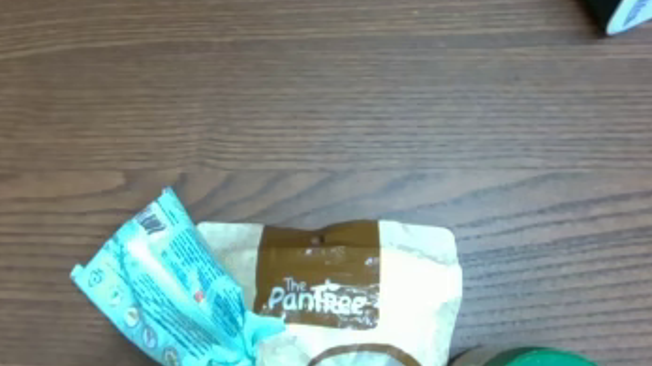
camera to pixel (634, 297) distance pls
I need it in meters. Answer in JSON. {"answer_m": 0.372}
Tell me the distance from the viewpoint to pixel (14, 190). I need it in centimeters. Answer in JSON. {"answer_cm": 37.0}
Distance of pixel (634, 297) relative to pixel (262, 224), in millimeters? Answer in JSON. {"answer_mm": 218}
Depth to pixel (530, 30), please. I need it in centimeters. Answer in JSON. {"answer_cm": 41.2}
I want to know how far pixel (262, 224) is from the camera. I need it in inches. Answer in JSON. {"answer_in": 14.6}
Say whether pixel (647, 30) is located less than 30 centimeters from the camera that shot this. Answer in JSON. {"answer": false}
